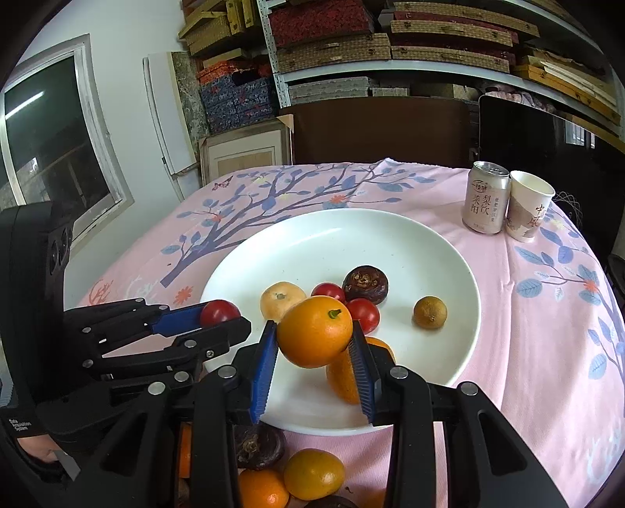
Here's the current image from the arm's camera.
<question>Which of the small red tomato at (x=363, y=311) or the orange tomato at (x=315, y=328) could a straight wire from the camera reach using the shorter length?</question>
<answer>the orange tomato</answer>
<question>Suppose a radar at the camera lens pinged once. Would the echo off the orange tomato at (x=315, y=328) arrive before the echo off the small red tomato at (x=363, y=311)?</question>
<answer>yes</answer>
